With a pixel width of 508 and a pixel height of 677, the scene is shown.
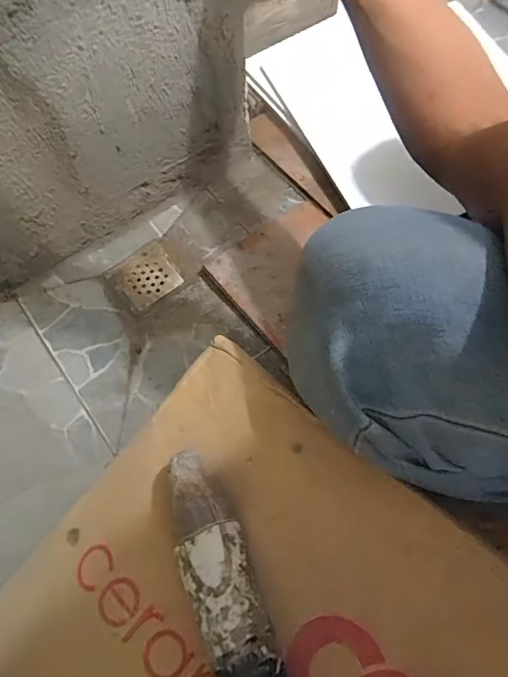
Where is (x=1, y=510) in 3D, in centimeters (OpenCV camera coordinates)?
(-31.4, 21.4, 52.7)

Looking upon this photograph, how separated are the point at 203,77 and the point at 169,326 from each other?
13.29 inches

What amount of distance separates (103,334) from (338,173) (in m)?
0.43

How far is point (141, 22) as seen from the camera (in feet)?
1.50

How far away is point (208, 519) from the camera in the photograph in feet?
0.74

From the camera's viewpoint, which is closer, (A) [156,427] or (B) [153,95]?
(A) [156,427]

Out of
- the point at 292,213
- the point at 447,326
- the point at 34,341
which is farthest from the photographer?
the point at 292,213

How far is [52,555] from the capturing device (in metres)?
0.28

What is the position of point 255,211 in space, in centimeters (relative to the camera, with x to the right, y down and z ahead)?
(0.3, -20.6, 68.5)

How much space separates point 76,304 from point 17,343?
97 mm

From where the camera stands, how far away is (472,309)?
188 millimetres

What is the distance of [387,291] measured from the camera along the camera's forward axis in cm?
19.3

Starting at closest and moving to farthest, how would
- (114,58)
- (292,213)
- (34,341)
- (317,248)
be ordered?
(317,248), (114,58), (34,341), (292,213)

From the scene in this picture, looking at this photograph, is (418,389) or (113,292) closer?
(418,389)

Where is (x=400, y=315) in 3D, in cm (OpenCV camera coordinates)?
(6.5, -1.0, 18.9)

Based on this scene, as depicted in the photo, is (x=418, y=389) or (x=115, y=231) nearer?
(x=418, y=389)

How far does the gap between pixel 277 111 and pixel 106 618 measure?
726 mm

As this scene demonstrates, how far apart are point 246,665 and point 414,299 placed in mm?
179

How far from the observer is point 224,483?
257 mm

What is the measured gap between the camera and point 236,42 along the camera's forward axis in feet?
1.80

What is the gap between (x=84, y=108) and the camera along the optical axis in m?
0.49

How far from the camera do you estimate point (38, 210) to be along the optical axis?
1.813 feet

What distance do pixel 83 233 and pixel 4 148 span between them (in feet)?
0.56
